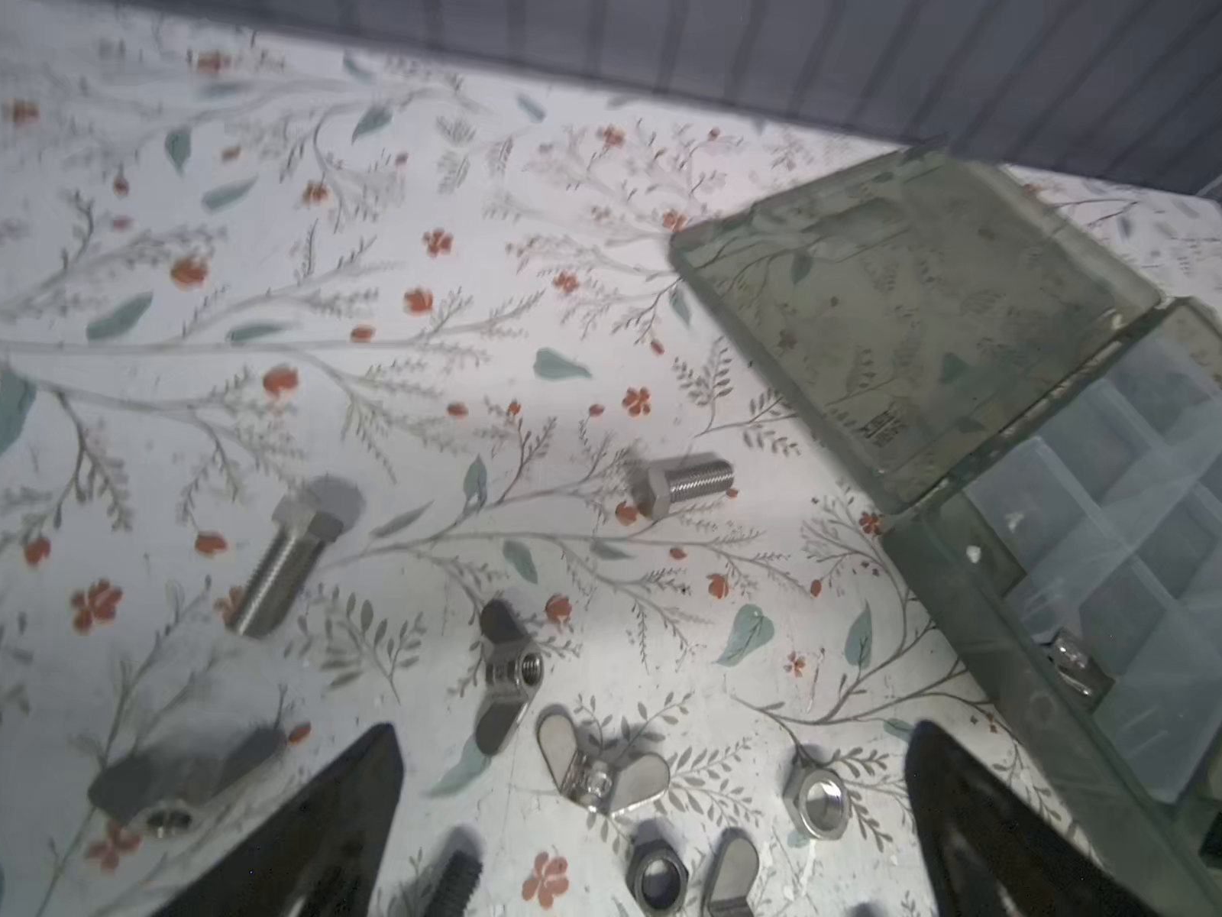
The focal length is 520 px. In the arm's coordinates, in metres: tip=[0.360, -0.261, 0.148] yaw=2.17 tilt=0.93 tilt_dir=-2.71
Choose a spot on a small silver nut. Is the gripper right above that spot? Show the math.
Small silver nut: at (816, 797)
Where the gripper would land: (578, 736)
Offset right in the picture ≈ 0.102 m
Offset up in the picture ≈ -0.023 m
Picture right, in the arm's axes = (cos(yaw), sin(yaw)) = (cos(2.17), sin(2.17)) = (-0.564, 0.826)
Picture up, in the arm's axes = (-sin(yaw), cos(yaw)) = (-0.826, -0.564)
Move = offset right × picture right + offset up × picture up = 0.102 × (-0.564, 0.826) + (-0.023) × (-0.826, -0.564) = (-0.039, 0.097) m
Target = tip + move = (0.360, -0.261) + (-0.039, 0.097) = (0.321, -0.164) m
Length of the move = √((-0.039)² + 0.097²) = 0.105 m
Lined up (within 0.02 m)? 0.105 ≥ 0.02, so no
